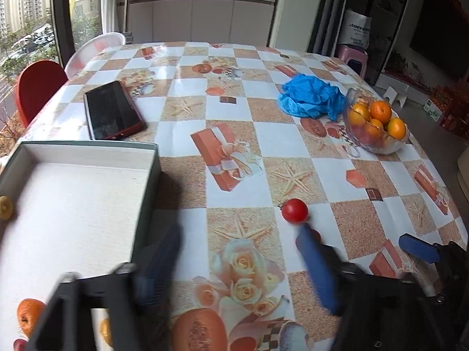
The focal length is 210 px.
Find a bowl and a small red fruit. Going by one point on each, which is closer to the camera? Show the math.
Bowl: at (366, 135), depth ≈ 26.1 cm
Small red fruit: at (293, 209), depth ≈ 18.3 cm
Comparison: 18.3 < 26.1
Closer to the camera: small red fruit
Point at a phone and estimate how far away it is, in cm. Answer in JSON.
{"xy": [113, 116], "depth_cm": 24.8}
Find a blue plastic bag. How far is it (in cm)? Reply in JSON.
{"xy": [306, 96], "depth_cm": 30.6}
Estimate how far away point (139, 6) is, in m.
1.026
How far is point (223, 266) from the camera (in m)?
0.158
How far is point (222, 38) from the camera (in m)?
1.346
